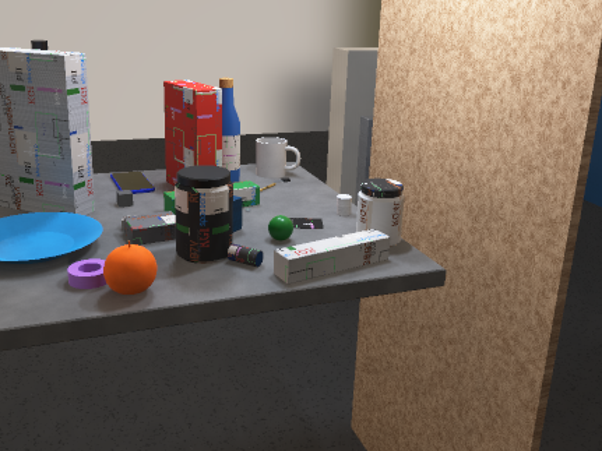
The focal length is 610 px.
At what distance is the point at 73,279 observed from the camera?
0.847 m

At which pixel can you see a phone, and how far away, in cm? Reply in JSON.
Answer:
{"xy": [133, 182], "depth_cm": 129.9}

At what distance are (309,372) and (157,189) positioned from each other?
1138mm

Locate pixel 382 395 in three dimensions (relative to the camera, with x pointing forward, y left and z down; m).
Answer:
(1.714, -0.219, 0.464)

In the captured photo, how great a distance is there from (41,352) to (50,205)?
1.333 meters

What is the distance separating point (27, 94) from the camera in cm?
104.4

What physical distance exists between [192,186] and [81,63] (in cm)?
34.2

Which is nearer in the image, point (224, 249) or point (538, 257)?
point (224, 249)

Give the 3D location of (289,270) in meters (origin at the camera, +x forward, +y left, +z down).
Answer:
(0.880, 0.017, 0.063)

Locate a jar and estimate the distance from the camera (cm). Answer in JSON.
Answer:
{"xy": [382, 207], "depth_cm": 99.7}

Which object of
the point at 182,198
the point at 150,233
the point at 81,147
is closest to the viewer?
the point at 182,198

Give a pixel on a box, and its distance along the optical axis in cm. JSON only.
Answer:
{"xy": [150, 228], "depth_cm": 99.9}

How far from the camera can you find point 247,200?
1.198 meters

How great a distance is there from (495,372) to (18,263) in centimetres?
89.6

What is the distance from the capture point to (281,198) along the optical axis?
49.44 inches

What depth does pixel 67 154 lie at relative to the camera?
1055mm

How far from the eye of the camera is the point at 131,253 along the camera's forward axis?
812mm

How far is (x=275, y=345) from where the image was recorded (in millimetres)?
2353

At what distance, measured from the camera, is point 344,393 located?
209.6cm
